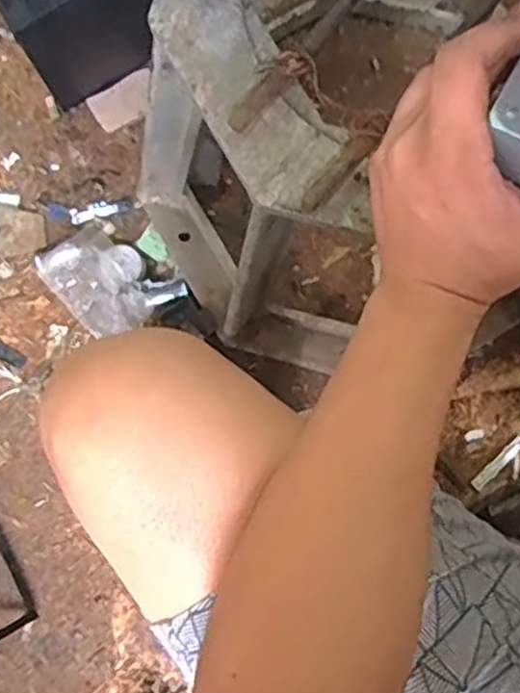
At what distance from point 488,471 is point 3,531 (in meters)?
0.548

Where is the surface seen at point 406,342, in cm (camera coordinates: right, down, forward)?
(6.6, -0.2, 32.8)

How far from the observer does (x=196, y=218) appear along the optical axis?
844 millimetres

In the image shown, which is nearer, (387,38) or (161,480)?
(161,480)

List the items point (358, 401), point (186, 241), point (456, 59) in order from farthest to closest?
point (186, 241) → point (358, 401) → point (456, 59)

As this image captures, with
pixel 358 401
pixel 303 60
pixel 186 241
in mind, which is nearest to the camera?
pixel 358 401

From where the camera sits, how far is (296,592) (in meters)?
0.282

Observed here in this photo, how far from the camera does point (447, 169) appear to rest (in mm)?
301

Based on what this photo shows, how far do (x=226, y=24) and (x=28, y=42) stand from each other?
0.908 ft

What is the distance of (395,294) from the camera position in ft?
1.121

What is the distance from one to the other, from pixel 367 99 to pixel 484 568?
65.9 centimetres

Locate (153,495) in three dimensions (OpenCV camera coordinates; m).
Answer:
(-0.048, 0.068, 0.328)

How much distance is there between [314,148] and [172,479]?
27.8 cm

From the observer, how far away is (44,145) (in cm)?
88.2

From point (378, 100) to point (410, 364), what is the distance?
66.1 centimetres

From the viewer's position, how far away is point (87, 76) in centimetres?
86.4

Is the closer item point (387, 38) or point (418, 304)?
point (418, 304)

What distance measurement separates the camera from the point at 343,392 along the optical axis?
329 mm

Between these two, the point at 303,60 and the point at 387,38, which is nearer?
the point at 303,60

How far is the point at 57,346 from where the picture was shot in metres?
0.842

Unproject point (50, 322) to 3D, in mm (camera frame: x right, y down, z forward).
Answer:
(-247, -28, 846)

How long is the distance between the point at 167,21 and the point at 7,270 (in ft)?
1.412

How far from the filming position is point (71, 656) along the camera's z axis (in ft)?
2.570
